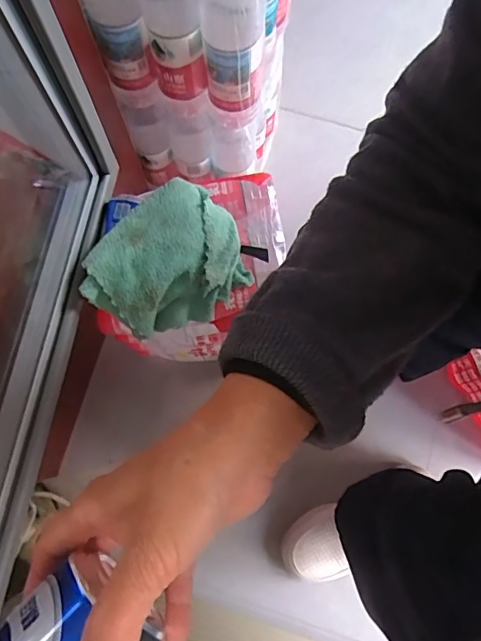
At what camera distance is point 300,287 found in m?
0.24

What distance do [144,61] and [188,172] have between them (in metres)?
0.21

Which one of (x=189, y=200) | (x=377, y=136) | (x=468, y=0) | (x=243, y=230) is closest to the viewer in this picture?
(x=468, y=0)

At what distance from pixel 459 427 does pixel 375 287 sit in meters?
0.61

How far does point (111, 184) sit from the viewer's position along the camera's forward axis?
20.30 inches

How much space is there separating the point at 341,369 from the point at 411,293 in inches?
2.34

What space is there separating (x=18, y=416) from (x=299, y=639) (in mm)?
499

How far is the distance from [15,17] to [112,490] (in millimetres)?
347

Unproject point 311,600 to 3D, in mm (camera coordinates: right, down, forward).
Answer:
(104, 410, 697)

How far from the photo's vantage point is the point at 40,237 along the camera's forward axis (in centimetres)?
47.0

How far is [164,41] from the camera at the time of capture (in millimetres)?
499

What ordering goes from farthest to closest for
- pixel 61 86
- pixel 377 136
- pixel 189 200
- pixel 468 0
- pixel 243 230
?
1. pixel 243 230
2. pixel 189 200
3. pixel 61 86
4. pixel 377 136
5. pixel 468 0

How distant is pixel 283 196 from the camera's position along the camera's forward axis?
85.4cm

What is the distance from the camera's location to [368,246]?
25.0 centimetres

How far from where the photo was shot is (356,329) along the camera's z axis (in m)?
0.23

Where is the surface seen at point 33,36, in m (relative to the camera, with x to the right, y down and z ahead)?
(-0.164, -0.224, 0.376)

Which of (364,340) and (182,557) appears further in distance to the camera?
(364,340)

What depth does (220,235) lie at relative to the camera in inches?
19.77

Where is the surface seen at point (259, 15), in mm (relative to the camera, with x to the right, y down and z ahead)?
(19, -301, 470)

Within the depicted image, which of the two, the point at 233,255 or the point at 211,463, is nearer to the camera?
the point at 211,463

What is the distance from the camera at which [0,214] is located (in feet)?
1.57

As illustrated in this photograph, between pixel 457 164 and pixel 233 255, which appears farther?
pixel 233 255

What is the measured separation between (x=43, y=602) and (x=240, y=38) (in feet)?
1.61
